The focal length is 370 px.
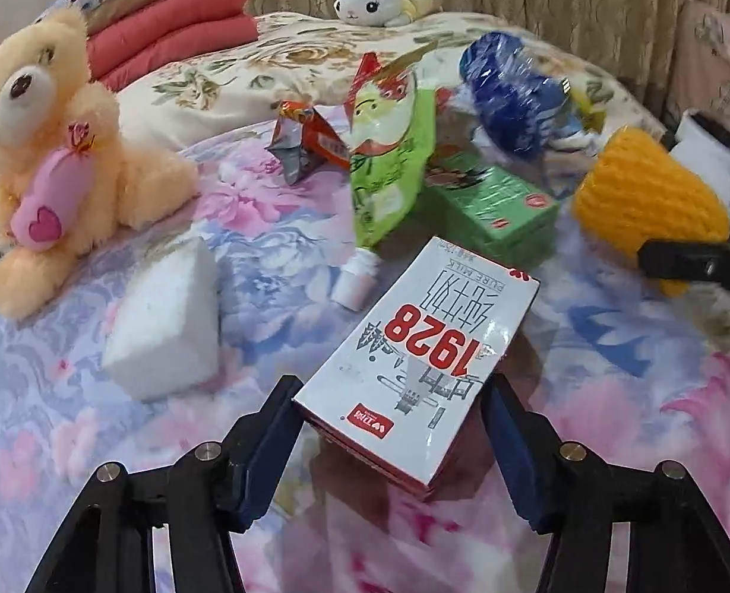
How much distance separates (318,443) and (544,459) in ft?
0.27

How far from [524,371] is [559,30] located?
1.80 metres

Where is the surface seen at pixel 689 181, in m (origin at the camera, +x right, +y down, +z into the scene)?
(0.142, -0.050, 0.108)

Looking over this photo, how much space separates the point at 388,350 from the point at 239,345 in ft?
0.27

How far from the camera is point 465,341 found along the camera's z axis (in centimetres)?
11.3

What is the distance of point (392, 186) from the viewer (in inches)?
5.83

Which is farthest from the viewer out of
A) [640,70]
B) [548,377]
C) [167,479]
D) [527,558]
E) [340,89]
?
[640,70]

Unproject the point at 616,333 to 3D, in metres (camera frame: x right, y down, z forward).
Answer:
(0.116, 0.018, 0.140)

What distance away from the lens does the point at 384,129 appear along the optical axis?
0.17 m

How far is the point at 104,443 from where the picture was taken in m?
0.13

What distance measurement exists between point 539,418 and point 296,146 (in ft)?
0.74

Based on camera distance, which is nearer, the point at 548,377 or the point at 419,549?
the point at 419,549

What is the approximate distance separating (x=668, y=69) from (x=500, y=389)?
2186 mm

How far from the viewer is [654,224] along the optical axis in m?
0.12

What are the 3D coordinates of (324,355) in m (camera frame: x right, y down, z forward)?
(-0.017, 0.025, 0.153)

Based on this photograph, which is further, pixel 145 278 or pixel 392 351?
pixel 145 278

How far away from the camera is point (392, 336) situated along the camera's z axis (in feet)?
0.38

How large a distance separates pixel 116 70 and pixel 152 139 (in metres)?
0.32

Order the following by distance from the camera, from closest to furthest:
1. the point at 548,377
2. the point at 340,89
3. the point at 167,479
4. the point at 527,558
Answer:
the point at 167,479 < the point at 527,558 < the point at 548,377 < the point at 340,89

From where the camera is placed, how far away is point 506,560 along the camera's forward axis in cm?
9.0

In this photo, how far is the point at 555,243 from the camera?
18.1cm

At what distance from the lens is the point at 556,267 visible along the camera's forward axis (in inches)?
6.69

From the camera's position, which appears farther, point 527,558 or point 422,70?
point 422,70
